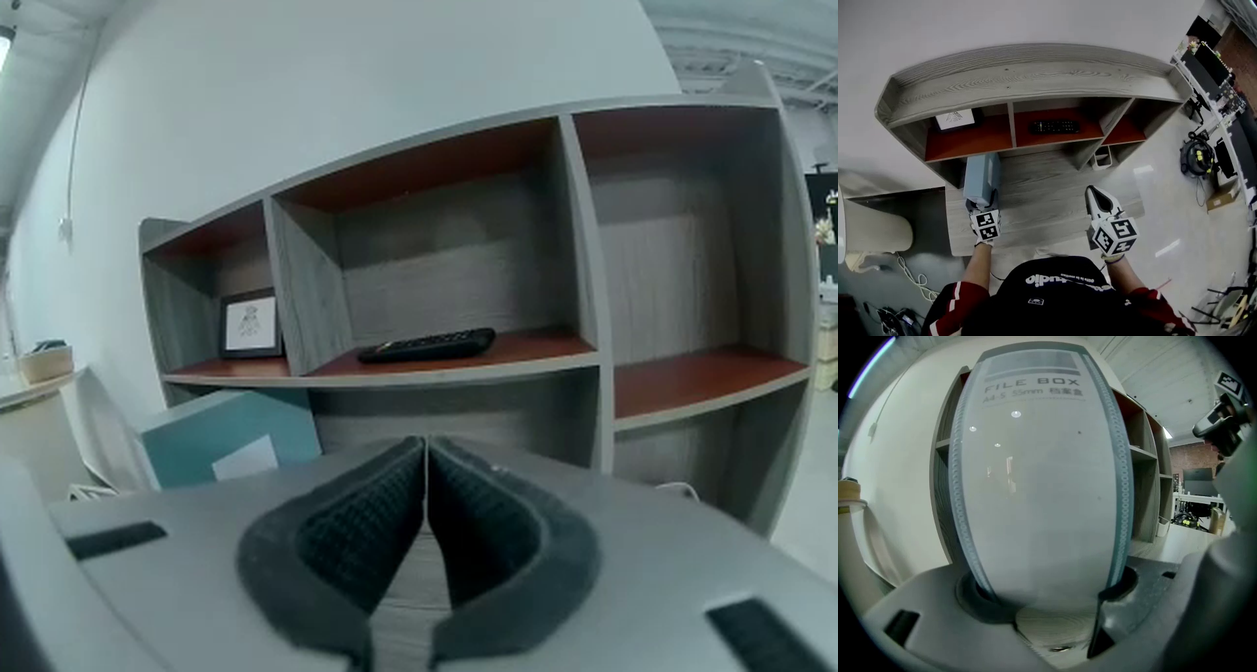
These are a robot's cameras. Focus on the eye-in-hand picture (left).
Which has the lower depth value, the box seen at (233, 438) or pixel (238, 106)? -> the box seen at (233, 438)
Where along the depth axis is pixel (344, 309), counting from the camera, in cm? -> approximately 41 centimeters
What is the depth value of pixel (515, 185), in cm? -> approximately 32 centimeters
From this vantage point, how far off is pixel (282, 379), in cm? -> approximately 32 centimeters
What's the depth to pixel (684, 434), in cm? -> approximately 33 centimeters
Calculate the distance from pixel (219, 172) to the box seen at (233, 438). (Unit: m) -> approximately 0.48 meters
